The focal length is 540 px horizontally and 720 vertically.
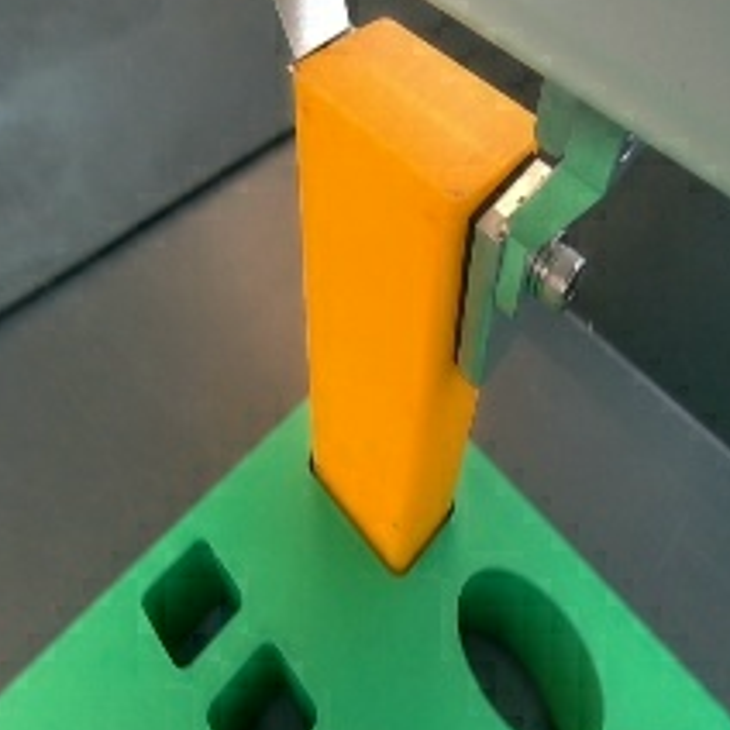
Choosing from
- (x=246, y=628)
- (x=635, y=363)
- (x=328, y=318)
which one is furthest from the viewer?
(x=635, y=363)

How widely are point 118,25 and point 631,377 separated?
0.351 metres

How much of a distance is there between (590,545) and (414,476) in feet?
0.474

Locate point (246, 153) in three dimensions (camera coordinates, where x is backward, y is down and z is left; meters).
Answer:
(-0.380, -0.111, 0.083)

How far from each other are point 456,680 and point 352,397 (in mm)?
81

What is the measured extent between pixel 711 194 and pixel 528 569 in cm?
18.0

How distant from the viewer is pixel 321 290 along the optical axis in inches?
5.89

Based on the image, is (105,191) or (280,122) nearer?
(105,191)

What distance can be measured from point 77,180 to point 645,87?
332 millimetres

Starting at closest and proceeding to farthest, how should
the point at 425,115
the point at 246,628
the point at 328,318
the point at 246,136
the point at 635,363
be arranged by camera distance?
the point at 425,115
the point at 328,318
the point at 246,628
the point at 635,363
the point at 246,136

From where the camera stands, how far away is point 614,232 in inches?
11.92

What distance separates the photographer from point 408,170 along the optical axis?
0.352ft

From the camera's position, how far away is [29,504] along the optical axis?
0.251m

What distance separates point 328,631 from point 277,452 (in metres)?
0.058

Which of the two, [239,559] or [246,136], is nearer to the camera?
[239,559]

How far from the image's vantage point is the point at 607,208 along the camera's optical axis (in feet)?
0.992

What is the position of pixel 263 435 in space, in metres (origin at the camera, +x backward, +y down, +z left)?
(-0.277, 0.027, 0.052)

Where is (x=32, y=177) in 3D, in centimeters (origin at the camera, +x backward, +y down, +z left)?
(-31.1, -8.1, 19.0)

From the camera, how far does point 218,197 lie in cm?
36.2

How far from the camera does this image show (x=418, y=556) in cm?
19.7

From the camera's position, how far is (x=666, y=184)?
0.279m

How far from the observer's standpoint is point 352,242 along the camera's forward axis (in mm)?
130

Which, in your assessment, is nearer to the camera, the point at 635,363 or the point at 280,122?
the point at 635,363
